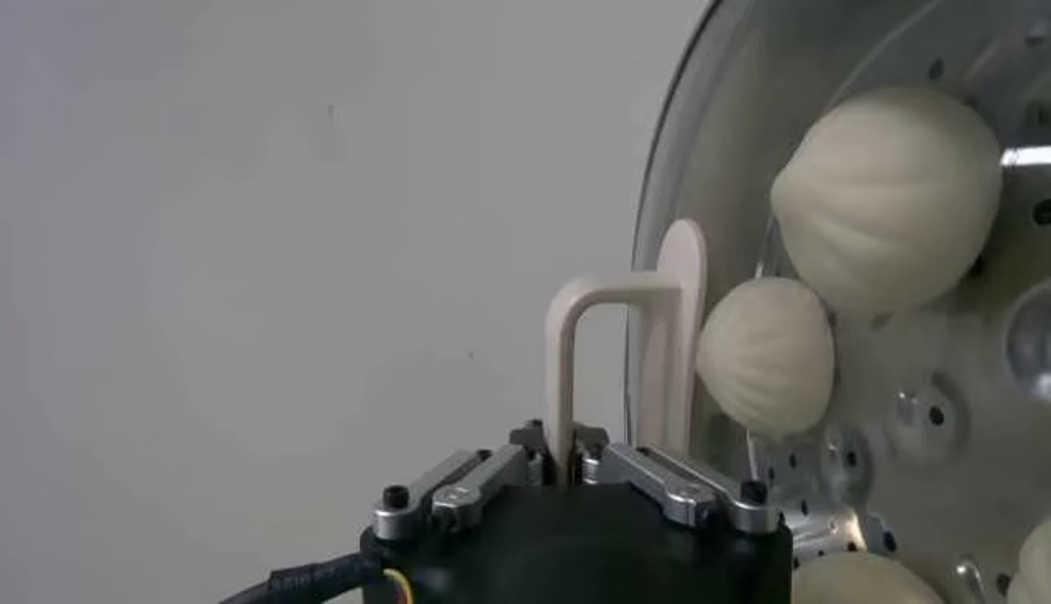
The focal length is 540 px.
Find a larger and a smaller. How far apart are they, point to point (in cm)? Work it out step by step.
Larger: pixel (887, 197), depth ≈ 16.4 cm
Smaller: pixel (764, 355), depth ≈ 24.6 cm
Offset in the image plane ≈ 5.5 cm
Depth offset = 24.6 − 16.4 = 8.2 cm
Total distance = √(offset in the image plane² + depth offset²) = √(5.5² + 8.2²) = 9.9 cm
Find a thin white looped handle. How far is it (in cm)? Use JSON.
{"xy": [610, 360], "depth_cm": 55.4}
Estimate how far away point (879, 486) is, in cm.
21.7
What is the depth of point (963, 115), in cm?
16.1
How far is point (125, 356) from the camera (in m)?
0.531
